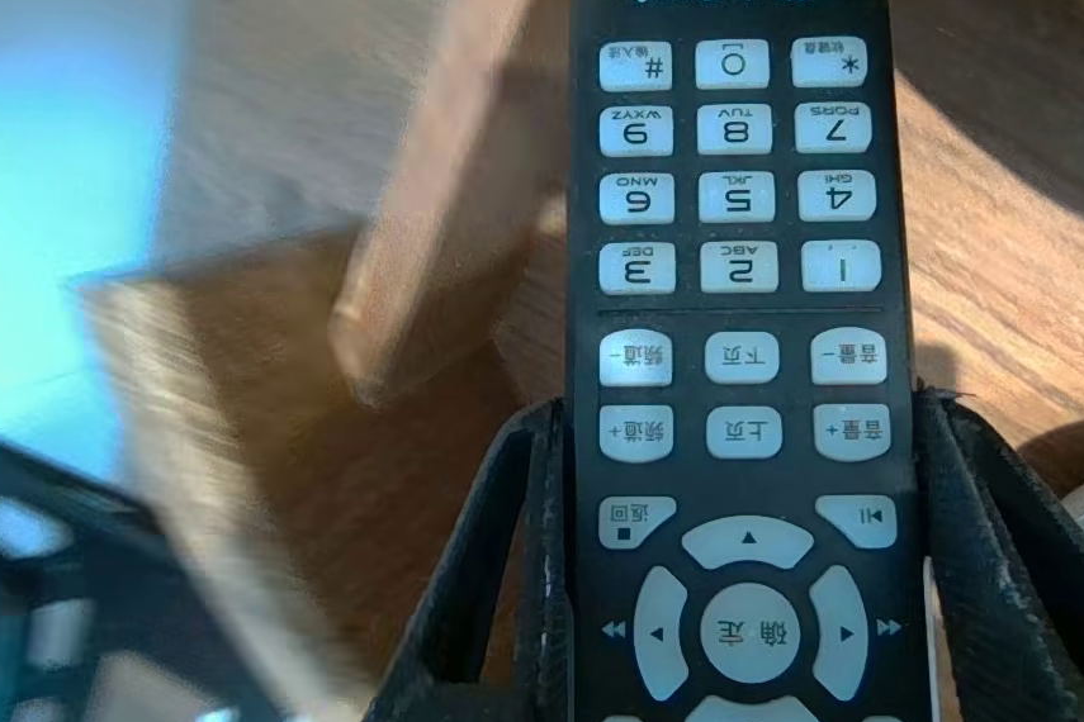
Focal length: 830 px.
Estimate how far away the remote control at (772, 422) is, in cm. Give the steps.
Physical span: about 3.7 cm
Edge pixels: (569, 423), (911, 422)
Apparent span = sqrt((911 - 569)^2 + (423 - 422)^2) = 342 px
Distance from the camera = focal length * physical span / apparent span = 830 * 3.7 / 342 = 9.0 cm
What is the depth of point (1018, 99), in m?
0.17
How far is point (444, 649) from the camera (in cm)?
7.0
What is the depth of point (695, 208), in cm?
9.4
